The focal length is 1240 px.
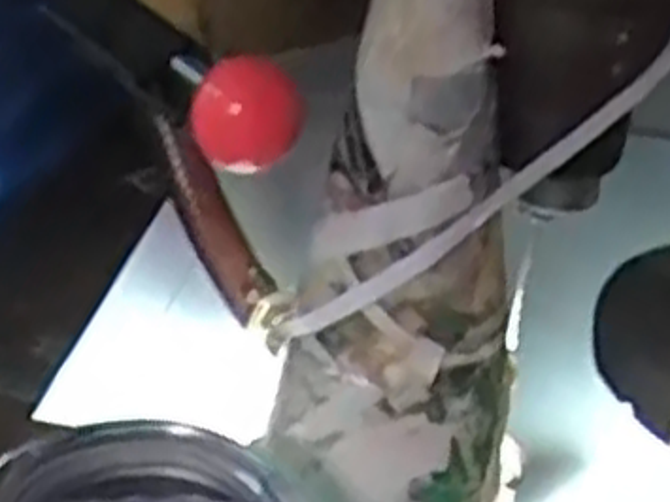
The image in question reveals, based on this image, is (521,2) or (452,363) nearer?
(521,2)

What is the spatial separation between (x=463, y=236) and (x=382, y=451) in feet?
0.223

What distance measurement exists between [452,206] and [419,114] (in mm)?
28

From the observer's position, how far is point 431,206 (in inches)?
11.98

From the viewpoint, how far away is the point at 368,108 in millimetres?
299

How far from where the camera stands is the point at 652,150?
749 mm

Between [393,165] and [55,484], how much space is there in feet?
0.374

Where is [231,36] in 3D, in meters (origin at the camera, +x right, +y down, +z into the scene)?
(-0.031, -0.064, 0.368)

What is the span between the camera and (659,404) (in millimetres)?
553

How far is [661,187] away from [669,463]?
301mm

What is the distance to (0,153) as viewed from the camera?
588mm

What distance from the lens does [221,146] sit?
0.298 meters

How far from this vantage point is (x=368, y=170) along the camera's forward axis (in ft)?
1.006

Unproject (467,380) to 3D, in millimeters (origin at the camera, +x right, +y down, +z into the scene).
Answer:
(35, 34, 335)

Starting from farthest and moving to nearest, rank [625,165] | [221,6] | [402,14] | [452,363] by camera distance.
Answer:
[625,165], [221,6], [452,363], [402,14]

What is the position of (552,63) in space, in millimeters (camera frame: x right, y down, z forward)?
(52, -45, 300)

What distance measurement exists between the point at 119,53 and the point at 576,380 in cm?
29.3

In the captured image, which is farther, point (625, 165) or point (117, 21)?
point (625, 165)

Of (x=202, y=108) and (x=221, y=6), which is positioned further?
(x=221, y=6)

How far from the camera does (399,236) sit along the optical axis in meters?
0.308

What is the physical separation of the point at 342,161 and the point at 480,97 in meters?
0.038

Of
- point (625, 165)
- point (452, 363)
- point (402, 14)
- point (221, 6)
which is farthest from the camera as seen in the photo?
point (625, 165)

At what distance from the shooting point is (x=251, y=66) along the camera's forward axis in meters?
0.297
